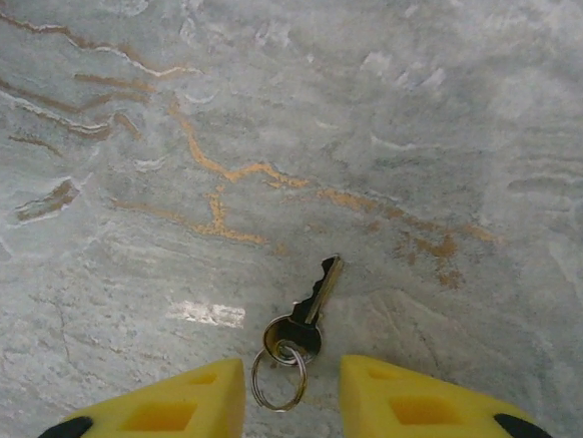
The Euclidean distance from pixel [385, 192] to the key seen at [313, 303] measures 31 mm.
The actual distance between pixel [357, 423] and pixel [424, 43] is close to 74 mm.
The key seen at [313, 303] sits 92 mm from the camera.
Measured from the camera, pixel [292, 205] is 89 mm away.
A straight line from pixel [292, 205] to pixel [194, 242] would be 27 mm long.
